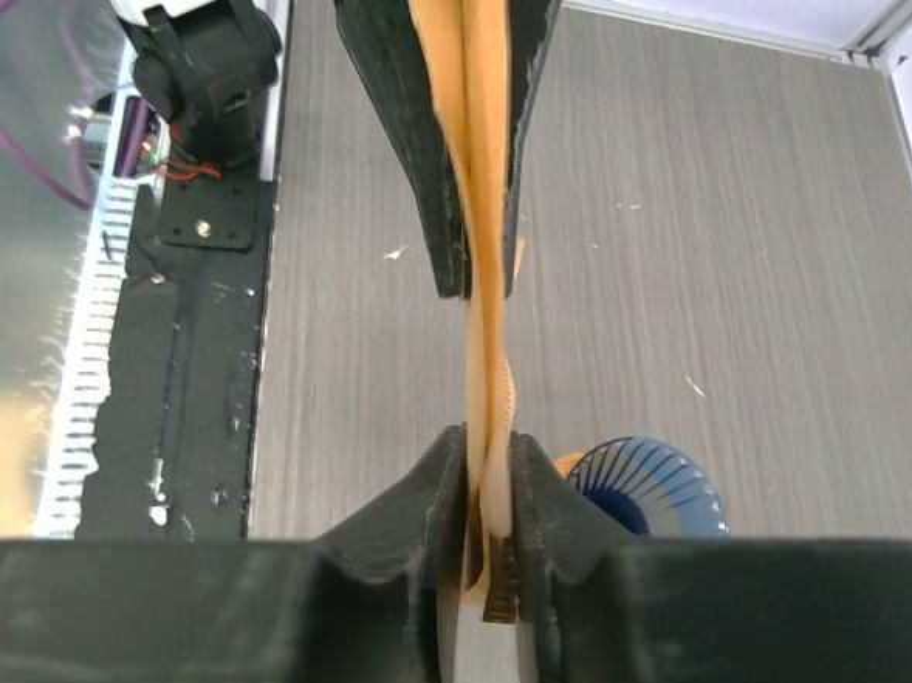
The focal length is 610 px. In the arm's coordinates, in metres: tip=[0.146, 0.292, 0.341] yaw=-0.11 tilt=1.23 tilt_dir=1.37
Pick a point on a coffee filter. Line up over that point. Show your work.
Coffee filter: at (483, 233)
Where the gripper would land: (379, 538)
Gap right in the image ≈ -0.014 m (as if seen from straight overhead; perspective puts the point's pixel right of the landing spot)
Gap up in the image ≈ 0.026 m
Image right, in the arm's axes = (cos(yaw), sin(yaw)) = (cos(-0.11), sin(-0.11)) = (0.994, -0.110)
Image up, in the arm's axes = (-sin(yaw), cos(yaw)) = (0.110, 0.994)
Move = gap right * image right + gap up * image up = -0.014 * (0.994, -0.110) + 0.026 * (0.110, 0.994) = (-0.011, 0.027) m
Target = tip + move = (0.146, 0.292) + (-0.011, 0.027) = (0.135, 0.319) m
Distance to move = sqrt((-0.011)^2 + 0.027^2) = 0.029 m
Already lined up (within 0.02 m)? 0.029 >= 0.02, so no
